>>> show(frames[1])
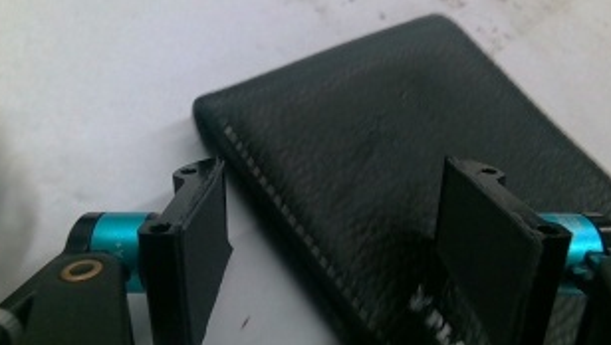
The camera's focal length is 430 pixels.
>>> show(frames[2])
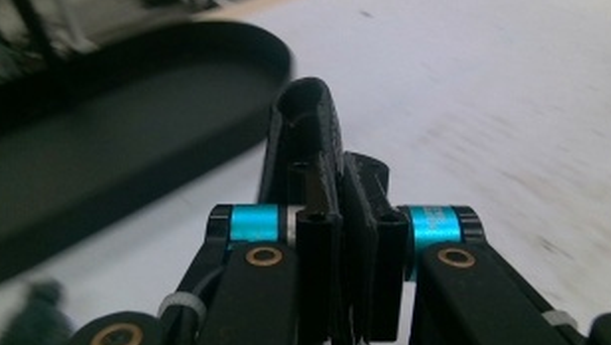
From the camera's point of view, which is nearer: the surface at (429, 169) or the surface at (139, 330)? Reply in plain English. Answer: Looks like the surface at (139, 330).
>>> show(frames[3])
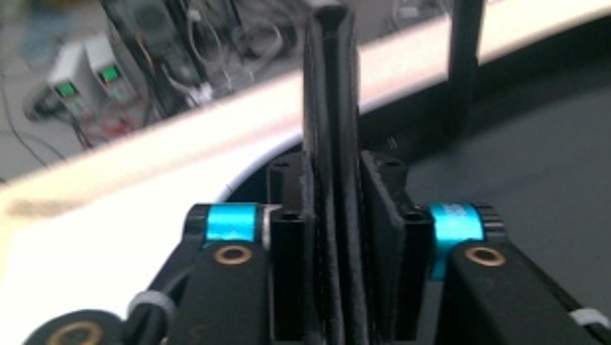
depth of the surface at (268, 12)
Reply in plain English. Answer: Approximately 158.7 cm.
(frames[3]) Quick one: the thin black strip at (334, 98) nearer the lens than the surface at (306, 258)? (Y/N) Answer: N.
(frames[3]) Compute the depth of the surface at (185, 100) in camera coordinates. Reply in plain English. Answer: The depth is 132.1 cm.
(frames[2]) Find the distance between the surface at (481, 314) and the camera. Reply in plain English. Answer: The depth is 6.1 cm.
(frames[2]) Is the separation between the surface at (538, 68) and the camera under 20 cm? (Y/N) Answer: N.
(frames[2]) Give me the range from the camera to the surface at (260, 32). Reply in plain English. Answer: Around 34.3 cm.
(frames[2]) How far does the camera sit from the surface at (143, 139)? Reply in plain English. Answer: I'd say 29.6 cm.
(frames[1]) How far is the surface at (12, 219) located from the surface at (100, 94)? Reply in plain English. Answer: It's about 4.2 cm.
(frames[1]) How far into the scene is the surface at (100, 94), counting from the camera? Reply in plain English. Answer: Estimated at 12.0 cm.
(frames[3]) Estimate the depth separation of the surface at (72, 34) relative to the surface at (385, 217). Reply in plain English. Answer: About 173.4 cm.
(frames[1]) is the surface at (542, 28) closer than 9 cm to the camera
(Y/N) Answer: N.
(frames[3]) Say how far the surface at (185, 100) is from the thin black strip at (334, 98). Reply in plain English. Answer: About 128.8 cm, straight-line.
